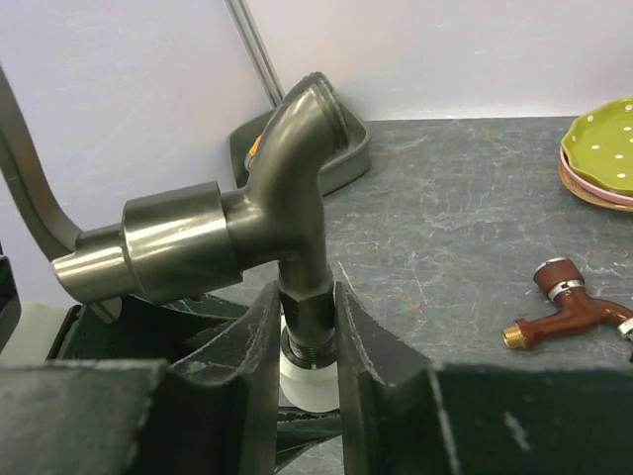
Of the two, the table located at <445, 198> and the reddish-brown tap located at <569, 307>, the one nearest the camera is the reddish-brown tap.
The scene depth at the spot at pixel <202, 290> is four inches.
The distance from the camera to the spot at pixel <184, 258> is four inches.
The spot at pixel <468, 56> and the spot at pixel <290, 193> differ in depth, and the closer of them is the spot at pixel <290, 193>.
Between the spot at pixel <344, 47> and the spot at pixel <70, 188>, the more distant from the lens is the spot at pixel <344, 47>.
